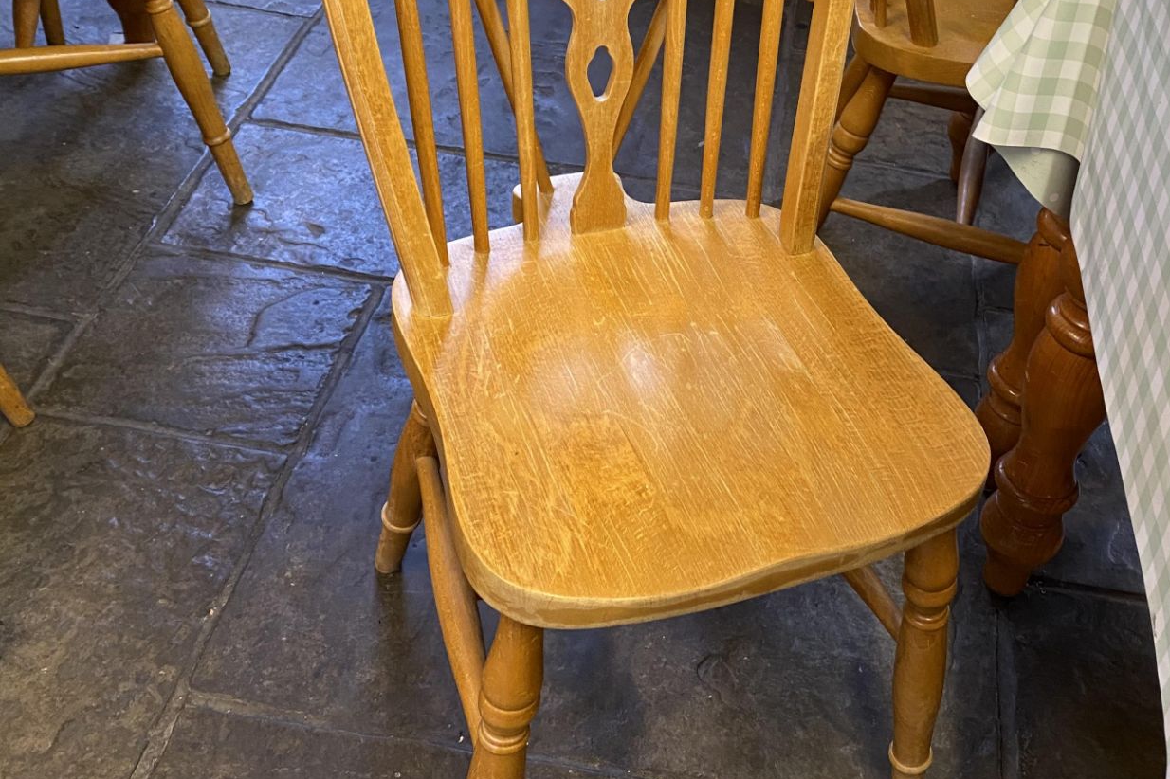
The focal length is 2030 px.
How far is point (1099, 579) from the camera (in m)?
1.872
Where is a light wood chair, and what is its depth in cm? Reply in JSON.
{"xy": [614, 298], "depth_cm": 150.9}
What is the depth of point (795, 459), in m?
1.386
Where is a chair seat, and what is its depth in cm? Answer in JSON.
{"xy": [678, 420], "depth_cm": 140.6}
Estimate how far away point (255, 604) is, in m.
1.745
